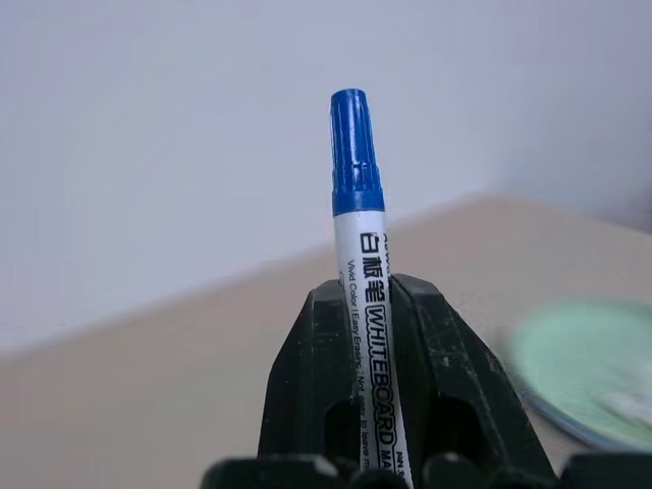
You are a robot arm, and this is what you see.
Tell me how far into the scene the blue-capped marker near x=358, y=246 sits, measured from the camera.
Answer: About 94 mm from the camera.
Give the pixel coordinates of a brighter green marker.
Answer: I don't see a brighter green marker.
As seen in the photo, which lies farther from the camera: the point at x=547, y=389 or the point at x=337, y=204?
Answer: My answer is the point at x=547, y=389.
